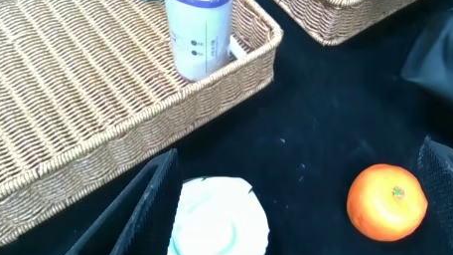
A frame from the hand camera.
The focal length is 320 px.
[request] The orange width?
[reply] 71 mm
[request] what is distance of the lid to the camera
[reply] 281 mm
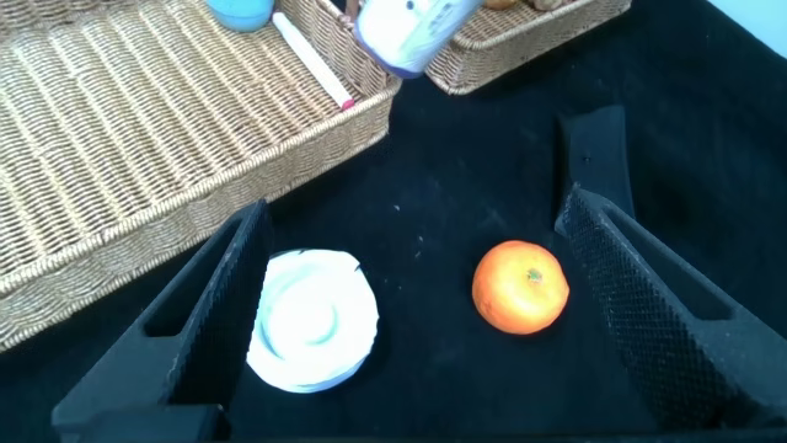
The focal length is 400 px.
[request] what is distance of the white pen to the camera
[reply] 418 mm
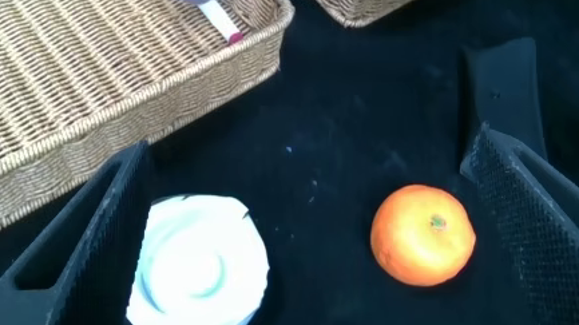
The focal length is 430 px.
[request] what is distance of the orange to the camera
[reply] 305 mm
